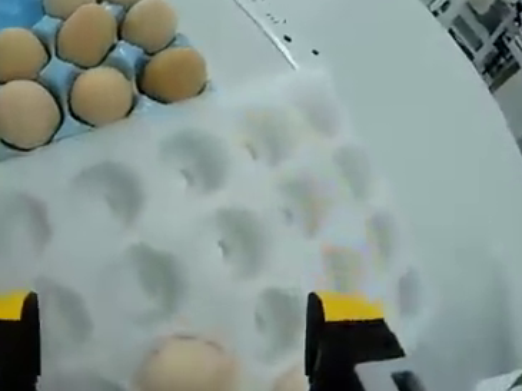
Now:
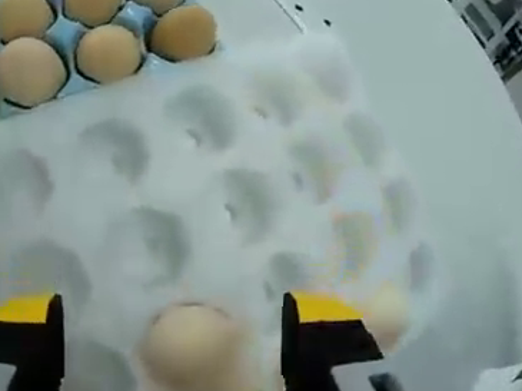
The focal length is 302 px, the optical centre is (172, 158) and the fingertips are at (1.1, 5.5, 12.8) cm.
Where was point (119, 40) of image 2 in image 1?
[111, 84]
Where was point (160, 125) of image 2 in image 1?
[154, 167]
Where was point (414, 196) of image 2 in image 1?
[399, 229]
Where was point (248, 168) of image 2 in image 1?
[239, 207]
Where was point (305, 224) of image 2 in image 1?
[295, 258]
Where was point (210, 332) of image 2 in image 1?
[203, 363]
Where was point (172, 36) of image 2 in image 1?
[163, 79]
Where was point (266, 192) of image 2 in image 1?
[257, 229]
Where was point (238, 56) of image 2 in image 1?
[228, 96]
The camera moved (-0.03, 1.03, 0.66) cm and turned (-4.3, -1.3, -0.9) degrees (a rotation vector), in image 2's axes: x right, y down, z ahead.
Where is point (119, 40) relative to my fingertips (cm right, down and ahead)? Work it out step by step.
Match in image 1: (111, 84)
Lens distortion: too large to triangulate
Depth ~ 16.4 cm
Right of the camera ~ -3.1 cm
Down from the camera ~ -6.8 cm
From the fingertips = (right, down, depth) - fingertips = (-3.1, -6.8, 16.4) - (1.1, 5.5, 12.8) = (-4.2, -12.3, 3.6) cm
Between the fingers? no
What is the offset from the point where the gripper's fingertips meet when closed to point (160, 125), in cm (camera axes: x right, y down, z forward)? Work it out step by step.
Match in image 1: (154, 167)
Lens distortion: small
With the camera's turn undone = (154, 167) rotated by (4.3, 1.3, 0.9) degrees = (161, 144)
Disparity in y = 144 - 125 = 19 px
Pixels from centre = 144 - 158 = -14 px
Depth = (focal length * move down - pixels from centre * move ahead) / disparity = (302 * 1.03 - (-14) * 0.66) / 19 = (311.06 - (-9.24)) / 19 = 320.3 / 19 = 16.9 cm
Right of the camera = (x - centre x) * depth / focal length = (160 - 172) * 16.9 / 302 = -0.7 cm
Down from the camera = (y - centre y) * depth / focal length = (125 - 158) * 16.9 / 302 = -1.8 cm
From the fingertips = (right, down, depth) - fingertips = (-0.7, -1.8, 16.9) - (1.1, 5.5, 12.8) = (-1.8, -7.3, 4.1) cm
Between the fingers? no
